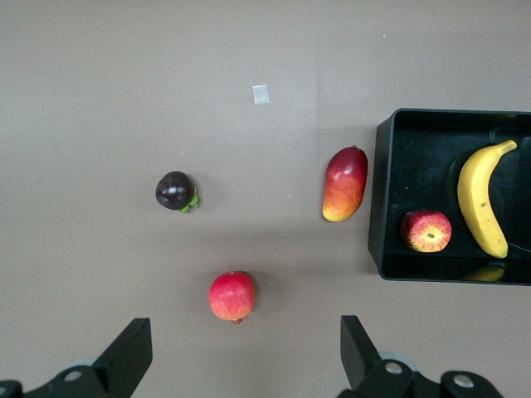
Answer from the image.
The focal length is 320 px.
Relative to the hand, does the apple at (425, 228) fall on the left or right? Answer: right
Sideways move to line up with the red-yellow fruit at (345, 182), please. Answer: right: 13 centimeters
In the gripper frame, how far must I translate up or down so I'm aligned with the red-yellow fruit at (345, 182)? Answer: up: 6 centimeters
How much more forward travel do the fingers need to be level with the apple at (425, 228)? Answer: ~32 centimeters
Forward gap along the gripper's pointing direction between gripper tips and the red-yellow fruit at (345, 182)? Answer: ~33 centimeters
